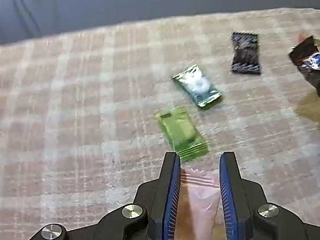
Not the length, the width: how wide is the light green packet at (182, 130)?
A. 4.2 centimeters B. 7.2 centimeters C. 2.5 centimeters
C. 2.5 centimeters
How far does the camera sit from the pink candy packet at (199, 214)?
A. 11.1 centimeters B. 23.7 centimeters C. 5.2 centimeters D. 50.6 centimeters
A. 11.1 centimeters
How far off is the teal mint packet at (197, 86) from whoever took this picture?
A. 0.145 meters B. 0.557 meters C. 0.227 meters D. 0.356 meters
C. 0.227 meters
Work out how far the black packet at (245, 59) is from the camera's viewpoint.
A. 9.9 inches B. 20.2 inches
A. 9.9 inches
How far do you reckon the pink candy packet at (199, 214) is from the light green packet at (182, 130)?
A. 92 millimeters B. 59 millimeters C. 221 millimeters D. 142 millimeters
A. 92 millimeters
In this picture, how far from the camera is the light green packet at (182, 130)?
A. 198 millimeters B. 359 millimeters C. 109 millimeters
A. 198 millimeters
